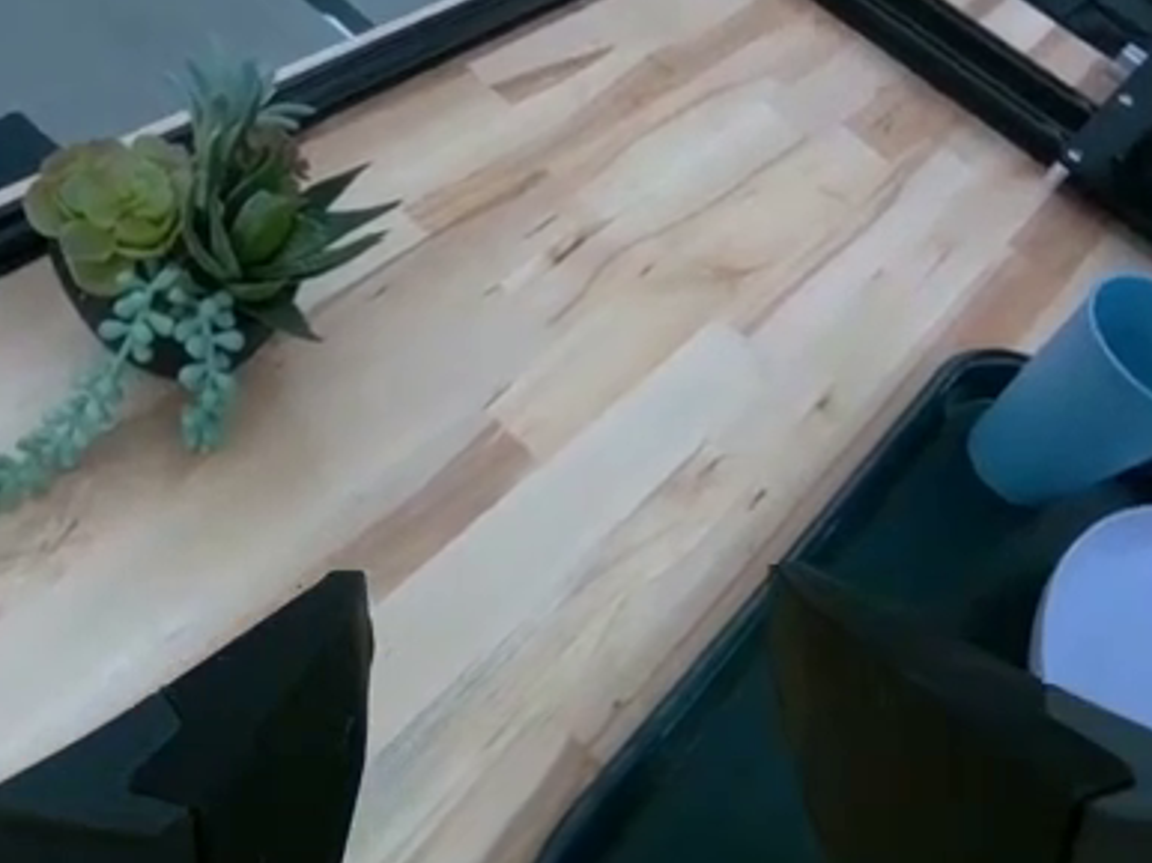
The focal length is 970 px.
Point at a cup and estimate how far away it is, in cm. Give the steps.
Location: (1069, 416)
Edge pixels: (1070, 317), (1134, 465)
Span in pixels = sqrt((1134 - 1070)**2 + (465 - 317)**2) = 161 px
Physical span ~ 7.6 cm
Depth = focal length * physical span / span in pixels = 970 * 7.6 / 161 = 45.8 cm
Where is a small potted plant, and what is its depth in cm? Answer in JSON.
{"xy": [192, 234], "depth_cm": 36.2}
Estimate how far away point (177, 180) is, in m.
0.385
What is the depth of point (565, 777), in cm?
37.6
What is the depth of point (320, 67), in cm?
53.8
